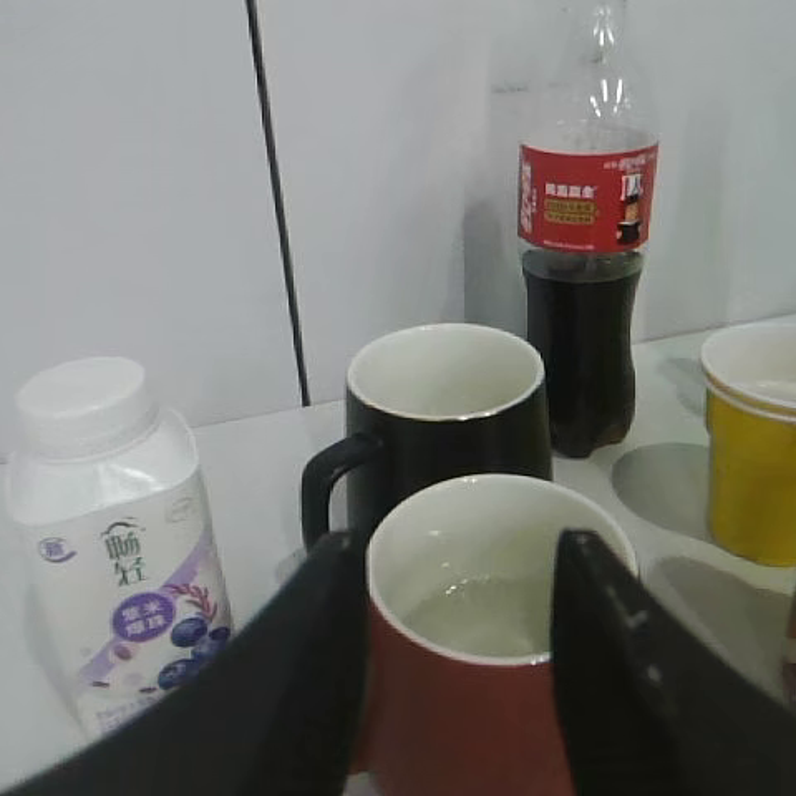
**In the tool frame, what is the left/right and up/down move toward the cup at pixel (x=478, y=728) in inches? Answer in JSON. Count right and down as positive.**
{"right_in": 0.3, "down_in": 2.9}

**How far ahead of the fingertips is the cup at pixel (x=478, y=728), measured along the gripper's pointing direction in inches? Answer in JSON.**
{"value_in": 2.0}

